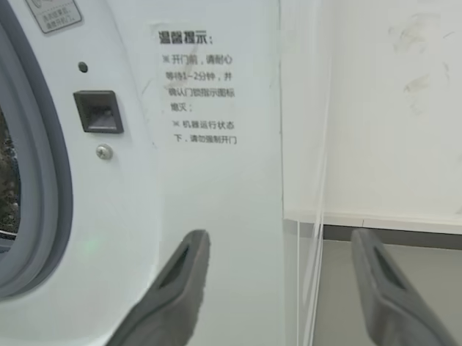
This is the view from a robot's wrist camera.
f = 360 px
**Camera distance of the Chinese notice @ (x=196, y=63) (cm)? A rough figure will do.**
15 cm

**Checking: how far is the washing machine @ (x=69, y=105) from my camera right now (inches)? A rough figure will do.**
8 in

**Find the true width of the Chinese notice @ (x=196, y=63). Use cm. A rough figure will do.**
3 cm

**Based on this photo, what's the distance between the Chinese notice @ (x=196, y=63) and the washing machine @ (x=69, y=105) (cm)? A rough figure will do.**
9 cm

